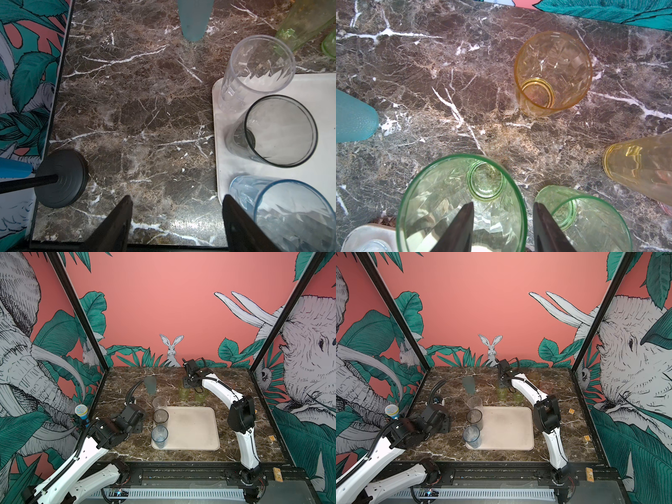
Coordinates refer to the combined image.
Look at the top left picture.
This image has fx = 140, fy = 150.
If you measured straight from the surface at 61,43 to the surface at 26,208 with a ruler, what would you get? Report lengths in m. about 0.446 m
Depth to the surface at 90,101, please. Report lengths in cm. about 36.2 cm
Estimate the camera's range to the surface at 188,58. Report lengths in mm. about 351 mm
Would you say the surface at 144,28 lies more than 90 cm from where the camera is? no
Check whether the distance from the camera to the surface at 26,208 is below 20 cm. no
